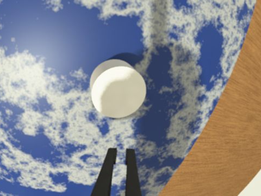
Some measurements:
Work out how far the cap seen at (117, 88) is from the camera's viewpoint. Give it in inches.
6
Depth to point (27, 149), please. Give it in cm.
18
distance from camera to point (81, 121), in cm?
19
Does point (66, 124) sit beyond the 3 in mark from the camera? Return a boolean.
True
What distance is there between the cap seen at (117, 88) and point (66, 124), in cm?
8
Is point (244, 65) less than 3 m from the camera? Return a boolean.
True
